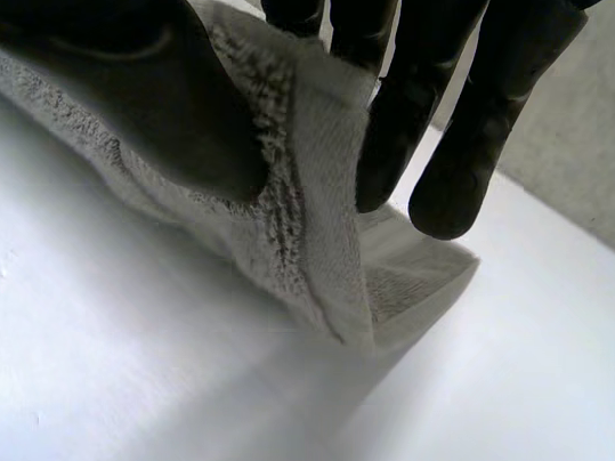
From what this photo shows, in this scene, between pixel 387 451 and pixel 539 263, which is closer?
pixel 387 451

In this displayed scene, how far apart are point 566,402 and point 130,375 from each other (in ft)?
1.251

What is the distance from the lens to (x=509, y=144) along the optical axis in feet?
2.123

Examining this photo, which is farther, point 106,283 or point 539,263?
point 539,263

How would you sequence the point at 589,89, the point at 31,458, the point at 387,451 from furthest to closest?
the point at 589,89, the point at 387,451, the point at 31,458

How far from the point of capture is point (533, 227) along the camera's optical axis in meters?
0.584

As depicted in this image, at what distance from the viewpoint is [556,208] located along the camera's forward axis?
636 mm

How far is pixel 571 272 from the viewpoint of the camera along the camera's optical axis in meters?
0.543

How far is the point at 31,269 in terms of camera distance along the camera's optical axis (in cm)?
35.5

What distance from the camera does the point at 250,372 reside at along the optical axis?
349 millimetres

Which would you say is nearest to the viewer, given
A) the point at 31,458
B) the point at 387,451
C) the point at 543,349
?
the point at 31,458

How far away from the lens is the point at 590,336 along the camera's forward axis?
47.8 centimetres

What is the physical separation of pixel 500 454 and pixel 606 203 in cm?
40.2

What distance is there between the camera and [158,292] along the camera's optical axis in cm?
36.9

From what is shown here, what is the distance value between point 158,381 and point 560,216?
1.833 ft

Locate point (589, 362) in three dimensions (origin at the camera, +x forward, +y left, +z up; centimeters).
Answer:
(45.3, -28.5, -13.3)

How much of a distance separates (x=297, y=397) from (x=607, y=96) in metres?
0.529

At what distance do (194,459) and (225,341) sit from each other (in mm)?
89

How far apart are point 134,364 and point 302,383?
0.129m

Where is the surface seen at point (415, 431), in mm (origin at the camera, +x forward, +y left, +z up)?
(353, -86, -159)

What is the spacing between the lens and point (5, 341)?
314mm

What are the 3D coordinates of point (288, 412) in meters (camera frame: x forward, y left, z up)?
(0.337, 0.015, -0.138)

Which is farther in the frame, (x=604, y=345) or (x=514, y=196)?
(x=514, y=196)
